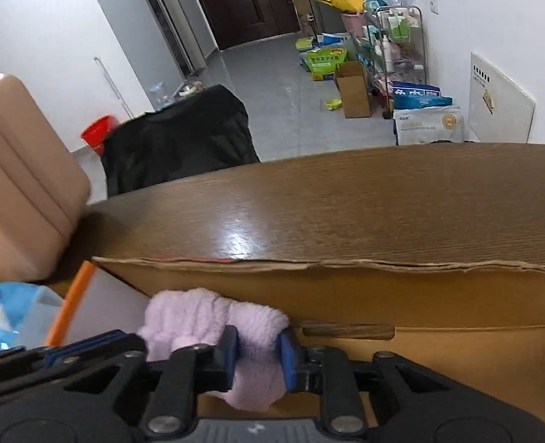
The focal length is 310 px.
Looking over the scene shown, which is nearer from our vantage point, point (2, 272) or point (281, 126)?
point (2, 272)

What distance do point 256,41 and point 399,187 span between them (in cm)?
426.9

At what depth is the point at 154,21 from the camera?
2.39 meters

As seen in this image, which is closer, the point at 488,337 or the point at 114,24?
the point at 488,337

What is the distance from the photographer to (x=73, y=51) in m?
1.85

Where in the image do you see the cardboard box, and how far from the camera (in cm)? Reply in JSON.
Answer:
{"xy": [340, 289], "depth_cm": 14.7}

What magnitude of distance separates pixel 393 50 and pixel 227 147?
1.16m

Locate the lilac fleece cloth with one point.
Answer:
[215,322]

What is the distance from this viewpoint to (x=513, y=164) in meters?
0.24

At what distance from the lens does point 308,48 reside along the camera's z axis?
2425 mm

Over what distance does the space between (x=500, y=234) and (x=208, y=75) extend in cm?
348.9

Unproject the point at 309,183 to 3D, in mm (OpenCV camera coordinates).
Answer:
(33, -35, 281)

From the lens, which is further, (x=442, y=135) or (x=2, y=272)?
(x=442, y=135)

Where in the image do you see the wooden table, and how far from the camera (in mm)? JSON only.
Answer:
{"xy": [382, 209], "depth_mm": 239}

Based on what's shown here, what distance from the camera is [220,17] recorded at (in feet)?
11.52

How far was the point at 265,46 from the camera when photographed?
135.06 inches

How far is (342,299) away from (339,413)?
0.10 m

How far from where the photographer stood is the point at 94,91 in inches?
84.82

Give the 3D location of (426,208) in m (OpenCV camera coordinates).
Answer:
(0.123, -0.013, 0.228)

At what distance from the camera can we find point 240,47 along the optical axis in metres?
3.72
